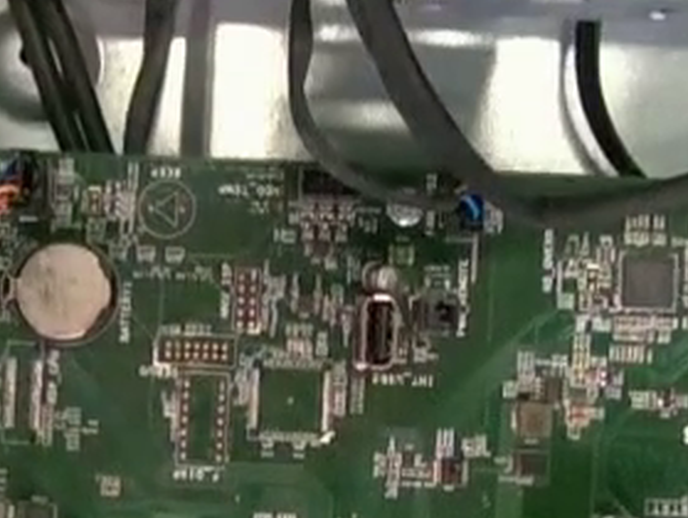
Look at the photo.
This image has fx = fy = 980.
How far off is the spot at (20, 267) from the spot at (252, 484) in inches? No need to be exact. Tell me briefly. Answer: ~3 inches
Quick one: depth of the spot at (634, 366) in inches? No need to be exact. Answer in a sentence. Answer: It's roughly 8 inches from the lens.
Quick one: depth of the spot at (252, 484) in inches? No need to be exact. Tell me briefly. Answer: Somewhere near 8 inches.
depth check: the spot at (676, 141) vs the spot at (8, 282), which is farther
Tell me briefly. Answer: The spot at (676, 141), I'd say.
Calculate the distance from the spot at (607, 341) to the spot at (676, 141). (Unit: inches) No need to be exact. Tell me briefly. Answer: 2 inches or so.
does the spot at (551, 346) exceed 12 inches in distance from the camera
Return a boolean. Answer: False
